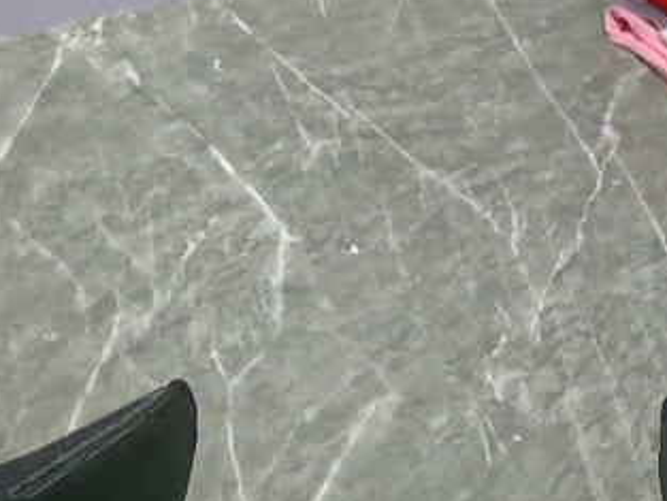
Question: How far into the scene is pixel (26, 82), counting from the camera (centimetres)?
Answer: 61.4 centimetres.

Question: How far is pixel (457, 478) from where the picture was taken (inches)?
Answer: 16.6 inches.

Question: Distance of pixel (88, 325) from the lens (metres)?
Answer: 0.478 metres.

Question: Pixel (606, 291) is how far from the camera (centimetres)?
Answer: 51.1 centimetres.

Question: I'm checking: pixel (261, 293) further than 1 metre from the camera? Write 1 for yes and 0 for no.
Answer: 0

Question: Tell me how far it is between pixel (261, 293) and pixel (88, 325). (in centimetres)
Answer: 9.5 centimetres.

